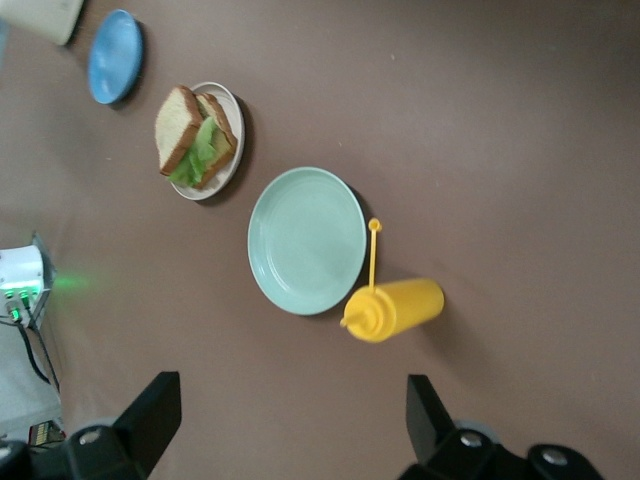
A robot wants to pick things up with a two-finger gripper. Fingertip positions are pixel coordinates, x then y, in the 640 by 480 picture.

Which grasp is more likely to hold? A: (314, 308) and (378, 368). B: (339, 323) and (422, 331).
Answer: B

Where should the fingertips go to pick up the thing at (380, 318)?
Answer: [[370, 273], [389, 349]]

